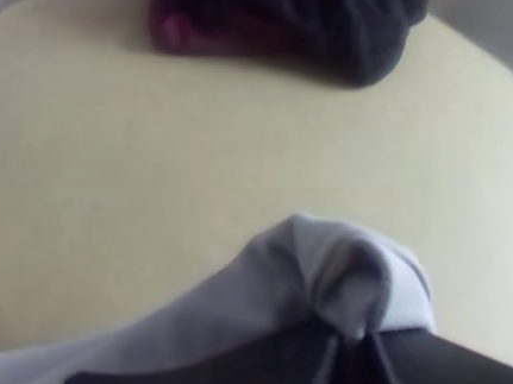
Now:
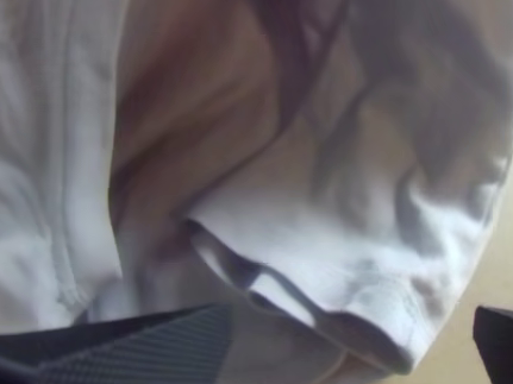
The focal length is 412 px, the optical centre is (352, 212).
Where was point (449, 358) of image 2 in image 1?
out of view
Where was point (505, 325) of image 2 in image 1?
on the gripper
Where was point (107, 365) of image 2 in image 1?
on the gripper
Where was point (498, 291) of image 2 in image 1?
out of view
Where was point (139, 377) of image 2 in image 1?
on the gripper
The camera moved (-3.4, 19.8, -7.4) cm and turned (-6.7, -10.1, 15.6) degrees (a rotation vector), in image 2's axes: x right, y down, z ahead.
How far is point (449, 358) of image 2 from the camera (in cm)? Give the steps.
Match in image 1: out of view, so can't triangulate
Depth by eye ≈ 16.0 cm
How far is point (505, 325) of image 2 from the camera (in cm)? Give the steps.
Match in image 1: it moves with the camera, so can't triangulate
Depth by eye ≈ 9.1 cm
